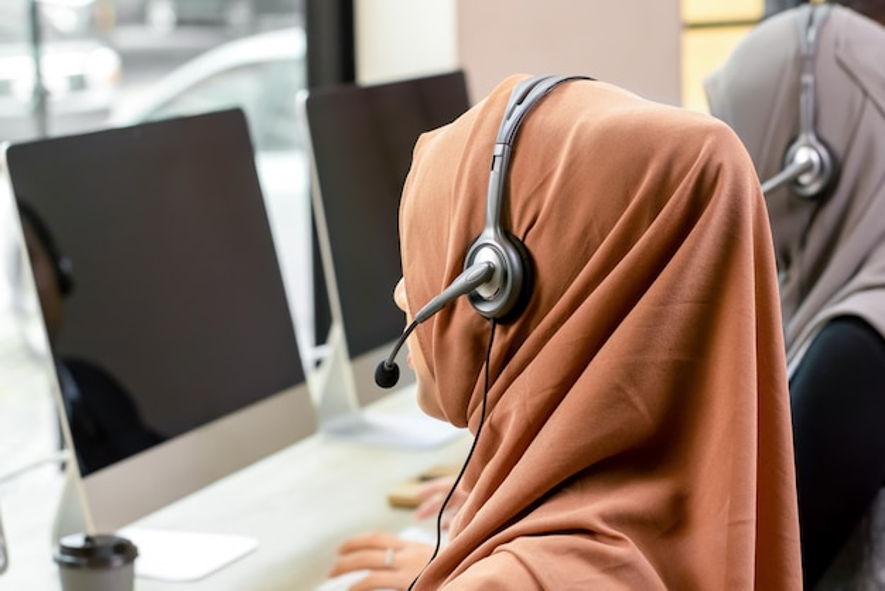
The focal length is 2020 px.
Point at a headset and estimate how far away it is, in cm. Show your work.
Position in the image: (494, 246)
Opposite edges: (392, 385), (550, 77)
Span in the image = sqrt((550 - 392)^2 + (385 - 77)^2) = 346 px
True span: about 29.1 cm
Depth = focal length * true span / span in the image = 2020 * 29.1 / 346 = 169.9 cm
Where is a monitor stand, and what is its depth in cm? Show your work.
Position in the image: (154, 542)
Opposite edges: (57, 509), (241, 557)
Span in the image = sqrt((241 - 57)^2 + (557 - 509)^2) = 190 px
True span: about 20.5 cm
Depth = focal length * true span / span in the image = 2020 * 20.5 / 190 = 217.9 cm
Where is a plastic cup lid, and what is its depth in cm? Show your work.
Position in the image: (95, 552)
Opposite edges: (55, 550), (137, 552)
Span in the image = sqrt((137 - 55)^2 + (552 - 550)^2) = 82 px
True span: about 8.2 cm
Depth = focal length * true span / span in the image = 2020 * 8.2 / 82 = 202.0 cm
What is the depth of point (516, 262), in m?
1.687
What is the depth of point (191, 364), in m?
2.188
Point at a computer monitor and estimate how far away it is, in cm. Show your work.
Position in the image: (365, 215)
Opposite edges: (334, 419), (382, 85)
Span in the image = sqrt((382 - 334)^2 + (419 - 85)^2) = 337 px
True span: about 42.4 cm
Depth = focal length * true span / span in the image = 2020 * 42.4 / 337 = 254.1 cm
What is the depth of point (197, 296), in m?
2.212
